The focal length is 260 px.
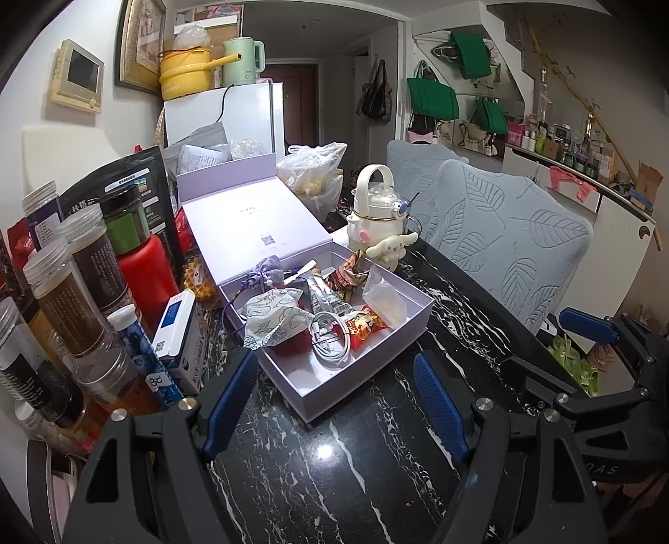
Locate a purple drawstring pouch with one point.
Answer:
[268,272]

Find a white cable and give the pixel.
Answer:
(330, 335)

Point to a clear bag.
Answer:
[385,297]

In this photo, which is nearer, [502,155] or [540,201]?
[540,201]

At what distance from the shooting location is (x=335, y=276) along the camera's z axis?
399mm

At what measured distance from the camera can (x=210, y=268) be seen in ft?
1.204

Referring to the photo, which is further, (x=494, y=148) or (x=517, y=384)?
(x=494, y=148)

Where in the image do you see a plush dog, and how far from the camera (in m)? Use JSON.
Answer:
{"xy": [391, 247], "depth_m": 0.401}

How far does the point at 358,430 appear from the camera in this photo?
246 mm

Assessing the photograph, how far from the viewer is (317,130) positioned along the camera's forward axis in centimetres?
345.8

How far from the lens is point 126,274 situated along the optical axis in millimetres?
242

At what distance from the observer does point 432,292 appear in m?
0.439

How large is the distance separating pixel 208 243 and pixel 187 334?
17.8 centimetres

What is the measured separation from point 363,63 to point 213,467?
3.324m

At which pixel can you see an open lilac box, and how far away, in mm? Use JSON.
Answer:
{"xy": [368, 368], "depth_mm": 287}

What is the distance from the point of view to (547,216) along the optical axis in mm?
410

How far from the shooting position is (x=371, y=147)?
92.65 inches

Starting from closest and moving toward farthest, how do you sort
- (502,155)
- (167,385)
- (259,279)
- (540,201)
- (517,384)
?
(517,384) → (167,385) → (259,279) → (540,201) → (502,155)

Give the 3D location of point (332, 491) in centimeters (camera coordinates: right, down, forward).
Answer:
(-0.1, 20.1, 18.9)

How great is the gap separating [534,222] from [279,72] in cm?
394.8

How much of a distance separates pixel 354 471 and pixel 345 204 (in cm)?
73.2

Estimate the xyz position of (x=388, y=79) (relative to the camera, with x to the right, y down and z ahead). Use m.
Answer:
(0.485, -1.799, 1.701)

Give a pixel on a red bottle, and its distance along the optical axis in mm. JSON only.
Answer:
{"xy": [144, 276], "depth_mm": 265}
